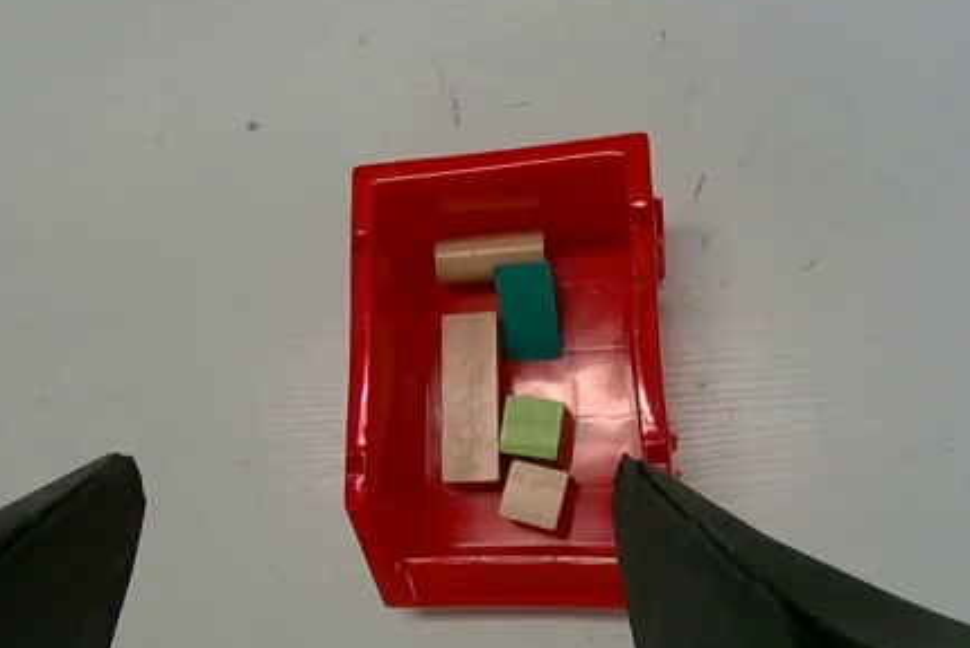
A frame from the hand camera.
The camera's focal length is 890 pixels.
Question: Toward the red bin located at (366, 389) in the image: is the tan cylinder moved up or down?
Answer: down

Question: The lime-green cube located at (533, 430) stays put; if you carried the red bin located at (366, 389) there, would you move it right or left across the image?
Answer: right

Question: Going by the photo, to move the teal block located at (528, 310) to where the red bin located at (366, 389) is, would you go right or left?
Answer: left

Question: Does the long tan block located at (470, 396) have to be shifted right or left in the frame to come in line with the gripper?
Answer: left

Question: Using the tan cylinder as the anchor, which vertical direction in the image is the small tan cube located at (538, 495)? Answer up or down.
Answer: down

